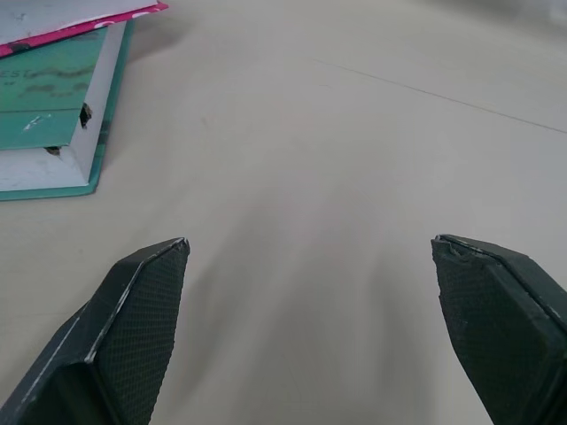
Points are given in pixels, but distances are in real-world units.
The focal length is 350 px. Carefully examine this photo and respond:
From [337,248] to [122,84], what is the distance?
18.1 cm

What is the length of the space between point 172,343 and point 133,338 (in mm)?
22

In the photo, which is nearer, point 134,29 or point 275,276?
point 275,276

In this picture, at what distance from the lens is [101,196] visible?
172 millimetres

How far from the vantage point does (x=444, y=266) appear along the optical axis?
0.091 metres

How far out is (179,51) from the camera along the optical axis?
0.258 meters

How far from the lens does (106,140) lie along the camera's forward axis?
0.195 m

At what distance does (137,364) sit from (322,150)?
0.521ft

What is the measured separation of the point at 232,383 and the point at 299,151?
0.127 m

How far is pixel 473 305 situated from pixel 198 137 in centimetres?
16.6

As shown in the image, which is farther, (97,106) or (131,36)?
(131,36)

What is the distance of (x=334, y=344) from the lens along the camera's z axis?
0.424ft

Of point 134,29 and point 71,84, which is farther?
point 134,29

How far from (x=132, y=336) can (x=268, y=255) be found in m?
0.092

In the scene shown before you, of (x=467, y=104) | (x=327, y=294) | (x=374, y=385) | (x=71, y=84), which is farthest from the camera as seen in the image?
(x=467, y=104)

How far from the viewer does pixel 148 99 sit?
222 millimetres

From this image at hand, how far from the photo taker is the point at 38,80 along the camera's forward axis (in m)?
0.185

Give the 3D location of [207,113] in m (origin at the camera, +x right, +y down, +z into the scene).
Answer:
(-0.044, -0.062, 0.216)

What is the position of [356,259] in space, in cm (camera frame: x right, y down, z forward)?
(3.4, 2.0, 15.4)

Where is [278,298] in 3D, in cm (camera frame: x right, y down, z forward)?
(0.0, 3.4, 14.1)

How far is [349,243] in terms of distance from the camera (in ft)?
0.523

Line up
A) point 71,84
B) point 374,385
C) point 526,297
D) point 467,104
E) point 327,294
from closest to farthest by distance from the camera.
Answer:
point 526,297, point 374,385, point 327,294, point 71,84, point 467,104

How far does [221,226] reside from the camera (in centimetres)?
16.3
